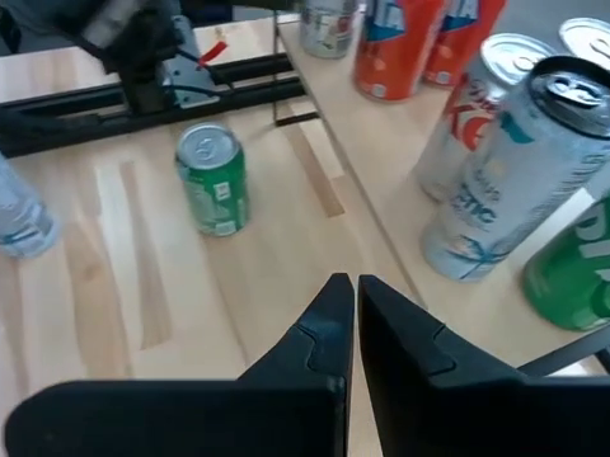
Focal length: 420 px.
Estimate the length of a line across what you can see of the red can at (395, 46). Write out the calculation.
Actual size ≈ 5.8 cm
Endpoints: (360, 38), (427, 53)
Apparent size = √((427 − 360)² + (53 − 38)²) = 69 px
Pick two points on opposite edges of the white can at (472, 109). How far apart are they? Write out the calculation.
Actual size ≈ 12.7 cm
Endpoints: (418, 182), (527, 36)
Apparent size = √((527 − 418)² + (182 − 36)²) = 182 px
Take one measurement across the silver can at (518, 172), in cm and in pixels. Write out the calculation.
Actual size ≈ 15.8 cm
Endpoints: (434, 267), (609, 73)
Apparent size = √((609 − 434)² + (267 − 73)²) = 261 px
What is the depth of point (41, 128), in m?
0.482
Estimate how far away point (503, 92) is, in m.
0.246
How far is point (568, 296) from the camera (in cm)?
26.4
